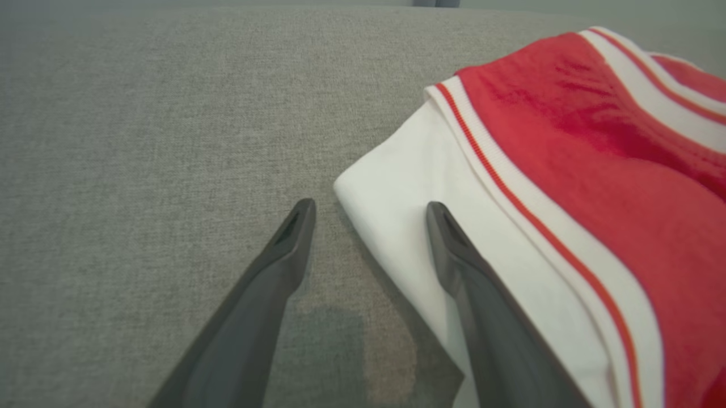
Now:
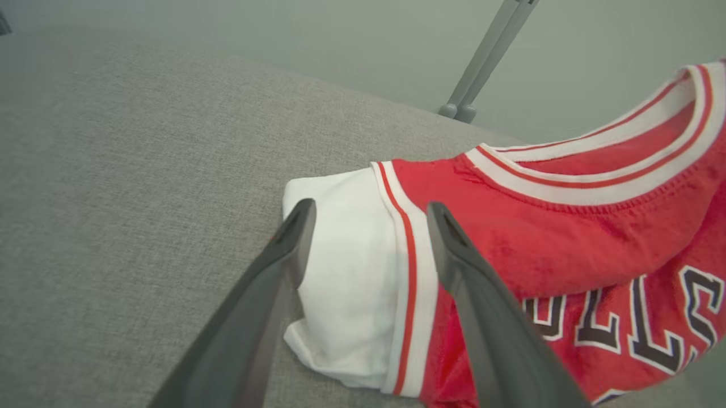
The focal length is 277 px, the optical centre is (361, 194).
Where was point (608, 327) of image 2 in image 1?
out of view
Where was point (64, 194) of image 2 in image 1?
out of view
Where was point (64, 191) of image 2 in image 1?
out of view
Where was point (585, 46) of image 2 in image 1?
out of view
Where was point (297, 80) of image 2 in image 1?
[152, 24]
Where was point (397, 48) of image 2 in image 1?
out of view
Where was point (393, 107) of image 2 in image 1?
[318, 19]
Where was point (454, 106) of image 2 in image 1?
out of view
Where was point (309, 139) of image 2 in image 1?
[161, 138]
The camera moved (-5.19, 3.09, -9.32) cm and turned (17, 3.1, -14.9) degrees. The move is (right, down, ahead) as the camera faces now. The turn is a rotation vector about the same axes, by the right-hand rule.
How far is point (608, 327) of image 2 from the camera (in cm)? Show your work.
In image 1: out of view, so can't triangulate
Depth by eye ≈ 13.6 cm
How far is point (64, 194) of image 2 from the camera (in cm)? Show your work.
In image 1: out of view, so can't triangulate
Depth by eye ≈ 14.1 cm
